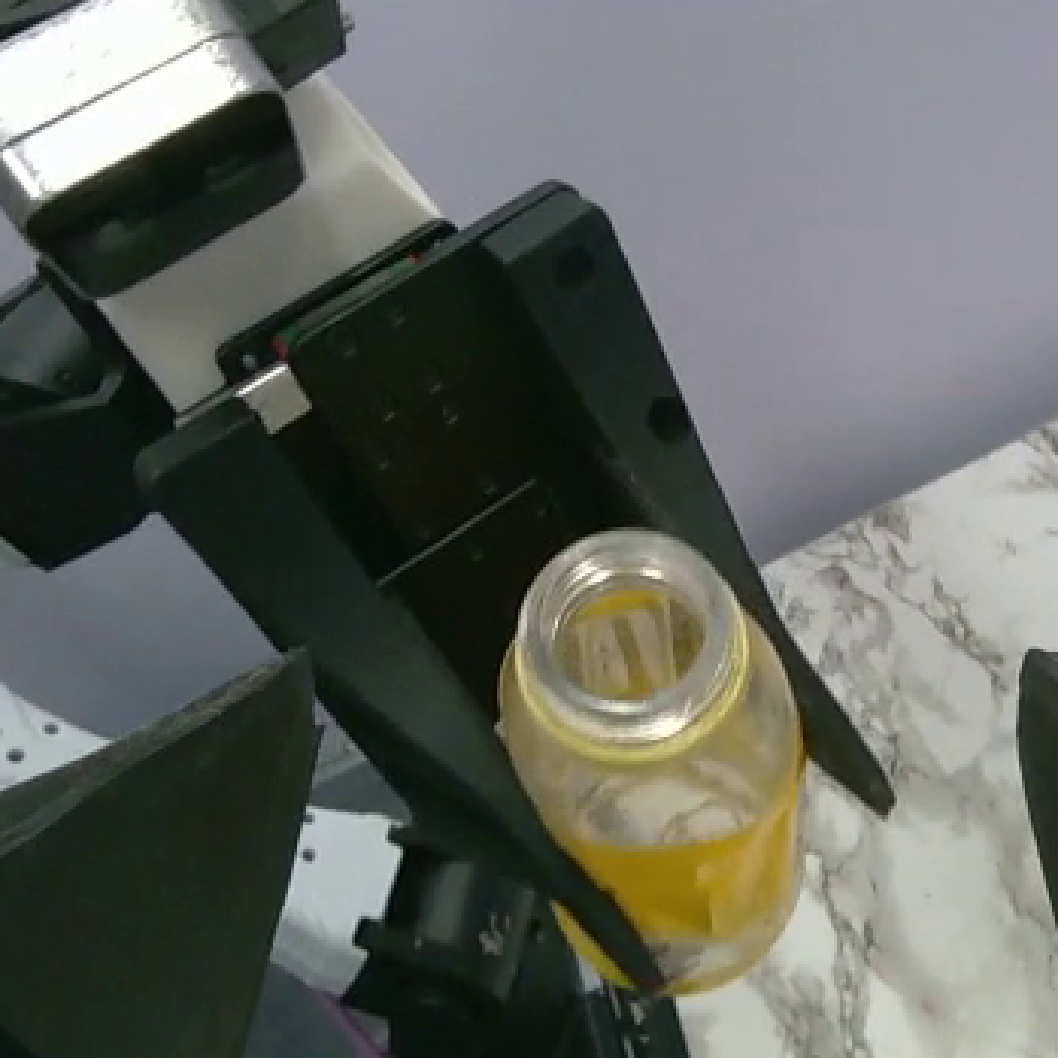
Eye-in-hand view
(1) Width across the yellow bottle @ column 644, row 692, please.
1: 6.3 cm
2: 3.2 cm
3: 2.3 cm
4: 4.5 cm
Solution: 4
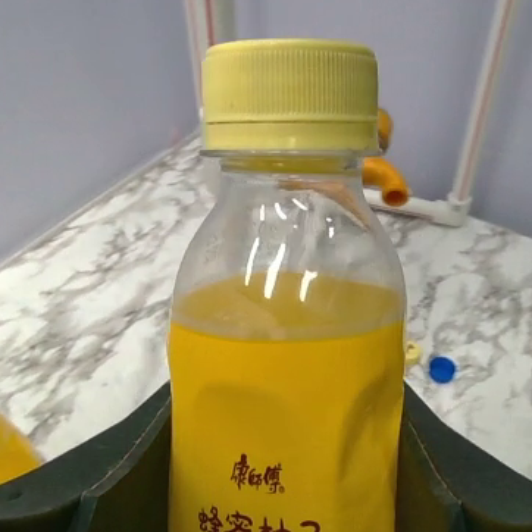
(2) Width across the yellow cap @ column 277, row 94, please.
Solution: 1.6 cm
